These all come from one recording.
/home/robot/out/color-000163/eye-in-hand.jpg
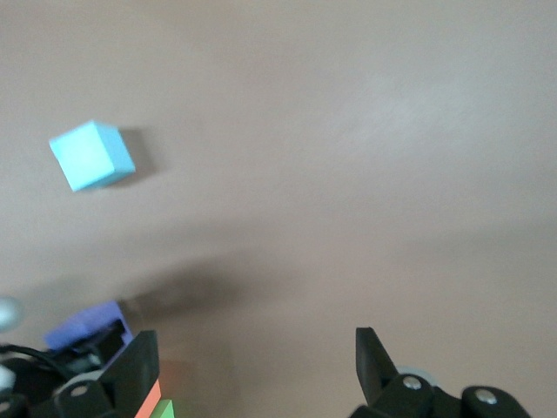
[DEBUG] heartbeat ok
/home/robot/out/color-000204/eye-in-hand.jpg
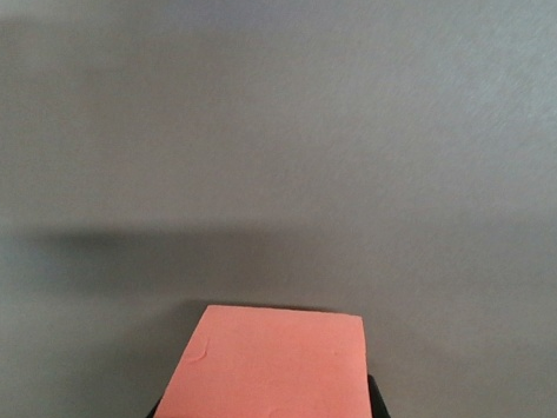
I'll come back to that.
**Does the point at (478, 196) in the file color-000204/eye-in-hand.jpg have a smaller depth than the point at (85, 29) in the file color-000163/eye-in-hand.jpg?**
Yes

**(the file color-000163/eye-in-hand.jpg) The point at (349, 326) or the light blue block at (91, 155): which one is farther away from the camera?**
The point at (349, 326)

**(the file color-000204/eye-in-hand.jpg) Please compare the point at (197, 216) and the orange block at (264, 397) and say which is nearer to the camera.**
The orange block at (264, 397)

